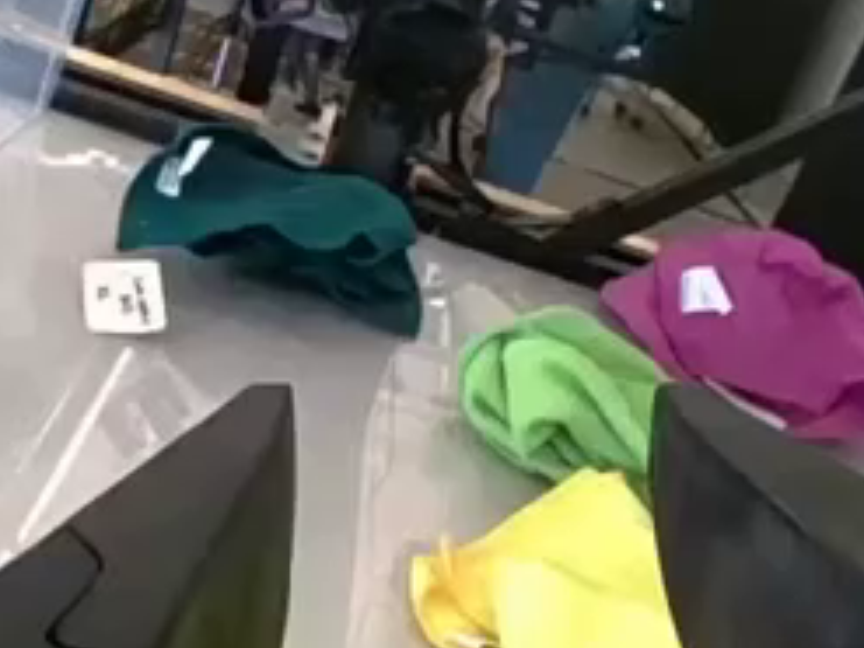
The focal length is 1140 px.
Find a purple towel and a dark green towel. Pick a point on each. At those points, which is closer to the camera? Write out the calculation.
Purple towel: pixel (750, 316), depth ≈ 67.2 cm
Dark green towel: pixel (309, 229), depth ≈ 54.2 cm
Comparison: 54.2 < 67.2
Closer: dark green towel
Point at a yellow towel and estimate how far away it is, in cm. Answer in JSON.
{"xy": [540, 607], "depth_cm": 36.2}
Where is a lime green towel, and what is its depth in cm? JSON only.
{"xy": [557, 380], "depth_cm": 48.2}
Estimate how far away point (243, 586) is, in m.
0.078
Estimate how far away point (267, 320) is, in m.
0.561
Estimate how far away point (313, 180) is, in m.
0.572
